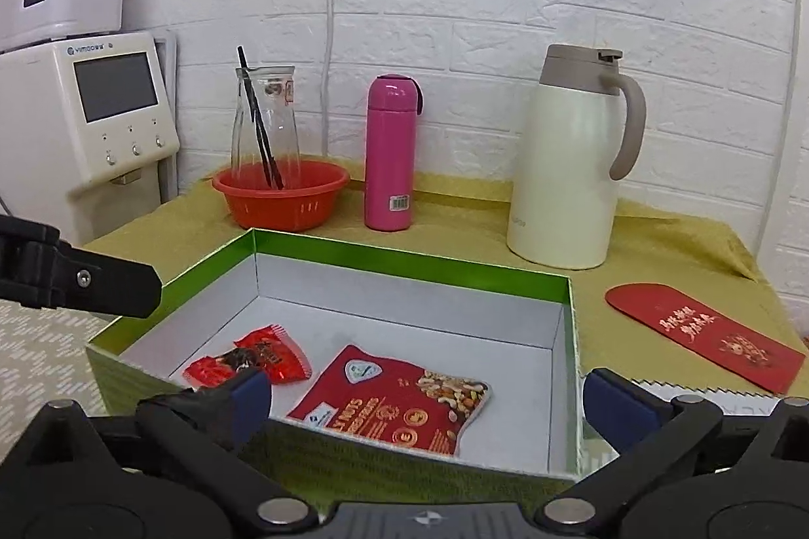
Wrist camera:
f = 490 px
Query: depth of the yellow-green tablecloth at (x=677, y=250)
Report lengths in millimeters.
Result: roughly 614 millimeters
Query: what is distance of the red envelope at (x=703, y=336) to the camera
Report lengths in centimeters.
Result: roughly 42.7 centimeters
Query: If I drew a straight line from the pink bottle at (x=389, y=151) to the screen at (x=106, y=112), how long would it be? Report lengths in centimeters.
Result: roughly 44.1 centimeters
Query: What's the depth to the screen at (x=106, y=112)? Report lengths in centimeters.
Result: roughly 59.5 centimeters
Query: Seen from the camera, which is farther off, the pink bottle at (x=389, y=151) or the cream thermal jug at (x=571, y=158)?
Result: the pink bottle
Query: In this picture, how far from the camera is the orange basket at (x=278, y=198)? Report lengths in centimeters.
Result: roughly 56.5 centimeters
